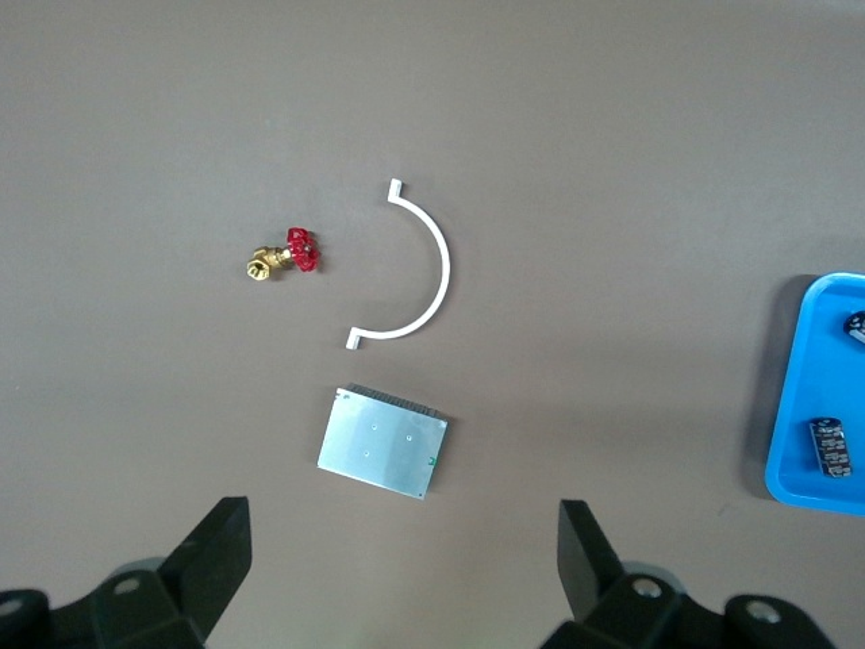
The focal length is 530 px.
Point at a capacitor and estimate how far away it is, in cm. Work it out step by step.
Pixel: (831, 446)
Edges: (822, 416), (839, 477)
Apparent size = sqrt((839 - 822)**2 + (477 - 416)**2) = 63 px
True size ~ 6.9 cm
Distance = focal length * true size / apparent size = 530 * 6.9 / 63 = 58.0 cm
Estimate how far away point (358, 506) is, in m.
0.65
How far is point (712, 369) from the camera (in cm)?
60.1
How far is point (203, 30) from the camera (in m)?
0.59
